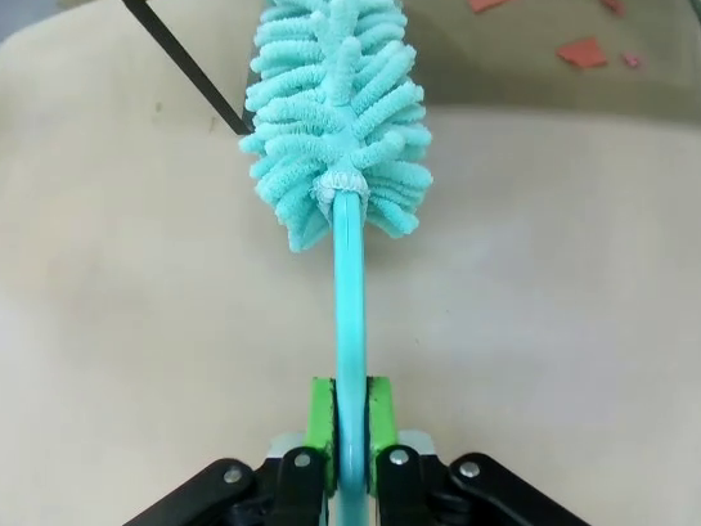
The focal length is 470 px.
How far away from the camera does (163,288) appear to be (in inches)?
12.84

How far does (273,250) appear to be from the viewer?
30.8cm

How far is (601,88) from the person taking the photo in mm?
268

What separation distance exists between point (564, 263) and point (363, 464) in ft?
0.613

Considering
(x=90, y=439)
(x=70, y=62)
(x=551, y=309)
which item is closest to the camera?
(x=551, y=309)

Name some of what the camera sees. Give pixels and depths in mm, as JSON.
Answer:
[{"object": "fluffy blue-green duster", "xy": [341, 143], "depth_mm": 153}]

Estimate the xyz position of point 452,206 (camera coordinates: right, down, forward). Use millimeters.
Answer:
(62, -34, 281)

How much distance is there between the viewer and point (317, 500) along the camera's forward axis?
0.284 feet

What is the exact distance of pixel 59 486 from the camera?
1.036ft

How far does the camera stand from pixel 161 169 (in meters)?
0.352

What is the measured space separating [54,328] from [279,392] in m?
0.225

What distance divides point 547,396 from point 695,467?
0.366 feet

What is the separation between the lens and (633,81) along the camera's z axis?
262 millimetres

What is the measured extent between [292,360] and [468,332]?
10.9 centimetres

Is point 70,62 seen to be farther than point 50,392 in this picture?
Yes

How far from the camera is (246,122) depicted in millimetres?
333

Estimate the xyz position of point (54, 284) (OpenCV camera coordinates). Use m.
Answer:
(-0.263, 0.019, 0.361)

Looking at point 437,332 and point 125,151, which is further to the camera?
point 125,151
